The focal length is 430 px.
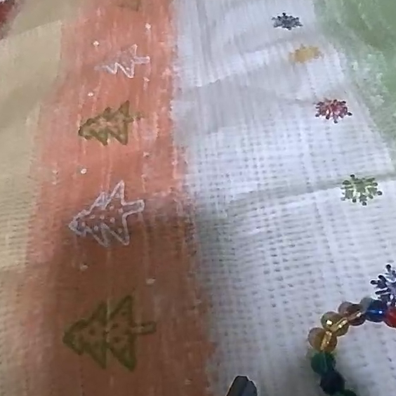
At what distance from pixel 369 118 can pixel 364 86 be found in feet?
0.108

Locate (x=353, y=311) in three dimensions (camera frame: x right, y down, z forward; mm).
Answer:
(66, 49, 172)

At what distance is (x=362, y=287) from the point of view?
0.592ft

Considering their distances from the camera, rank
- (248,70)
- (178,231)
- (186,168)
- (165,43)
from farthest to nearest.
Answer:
1. (165,43)
2. (248,70)
3. (186,168)
4. (178,231)

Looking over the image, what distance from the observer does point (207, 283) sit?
0.639ft

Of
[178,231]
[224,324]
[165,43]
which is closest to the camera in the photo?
[224,324]

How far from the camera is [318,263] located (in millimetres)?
191

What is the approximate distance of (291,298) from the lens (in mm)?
183

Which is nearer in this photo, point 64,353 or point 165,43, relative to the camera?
point 64,353

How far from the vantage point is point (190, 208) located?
0.725 ft

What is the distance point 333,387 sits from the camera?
0.154 metres

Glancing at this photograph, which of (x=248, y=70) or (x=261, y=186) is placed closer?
(x=261, y=186)

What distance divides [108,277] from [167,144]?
3.34 inches

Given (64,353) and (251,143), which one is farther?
(251,143)

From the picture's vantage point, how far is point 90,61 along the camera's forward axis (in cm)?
31.9

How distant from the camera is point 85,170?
0.251 metres

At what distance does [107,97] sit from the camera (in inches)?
11.33

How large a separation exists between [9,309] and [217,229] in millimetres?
116

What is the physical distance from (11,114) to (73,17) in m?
0.127

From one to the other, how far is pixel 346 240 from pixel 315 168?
47mm

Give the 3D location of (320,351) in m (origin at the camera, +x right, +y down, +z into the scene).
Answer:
(0.049, 0.063, 0.165)

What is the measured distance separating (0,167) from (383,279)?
24.5 centimetres

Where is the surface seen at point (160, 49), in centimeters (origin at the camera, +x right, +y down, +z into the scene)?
(-3.4, -11.1, 31.3)
